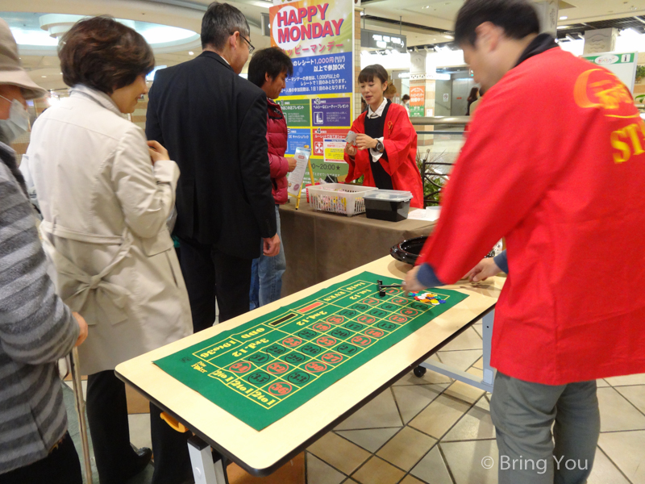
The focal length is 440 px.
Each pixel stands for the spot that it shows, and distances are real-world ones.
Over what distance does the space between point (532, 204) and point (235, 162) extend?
4.50ft

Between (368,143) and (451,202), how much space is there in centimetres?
206

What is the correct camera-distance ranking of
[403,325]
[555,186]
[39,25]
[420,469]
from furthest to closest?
[39,25] → [420,469] → [403,325] → [555,186]

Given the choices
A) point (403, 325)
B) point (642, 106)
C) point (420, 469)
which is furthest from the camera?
point (642, 106)

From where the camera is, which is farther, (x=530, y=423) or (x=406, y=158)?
(x=406, y=158)

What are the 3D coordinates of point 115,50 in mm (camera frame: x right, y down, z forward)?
(-586, -542, 1253)

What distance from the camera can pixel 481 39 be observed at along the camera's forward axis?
1056mm

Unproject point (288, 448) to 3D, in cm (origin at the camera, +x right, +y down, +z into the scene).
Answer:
(-7, 41, 87)

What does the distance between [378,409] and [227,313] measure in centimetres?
92

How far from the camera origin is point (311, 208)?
117 inches

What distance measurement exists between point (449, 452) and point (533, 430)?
3.39ft

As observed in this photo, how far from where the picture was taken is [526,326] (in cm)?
98

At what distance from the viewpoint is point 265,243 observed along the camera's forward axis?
2.28 m

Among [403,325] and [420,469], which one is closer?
[403,325]

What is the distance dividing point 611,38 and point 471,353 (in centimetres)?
1255

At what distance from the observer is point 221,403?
102cm

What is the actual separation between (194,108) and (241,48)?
0.38 meters

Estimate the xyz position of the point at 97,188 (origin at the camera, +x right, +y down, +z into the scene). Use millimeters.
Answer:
(-634, -151, 1249)

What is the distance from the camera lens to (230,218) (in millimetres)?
2041

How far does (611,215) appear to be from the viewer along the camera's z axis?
93 cm

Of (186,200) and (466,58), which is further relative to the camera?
(186,200)

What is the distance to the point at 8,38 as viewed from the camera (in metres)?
0.99

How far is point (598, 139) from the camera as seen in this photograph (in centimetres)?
89
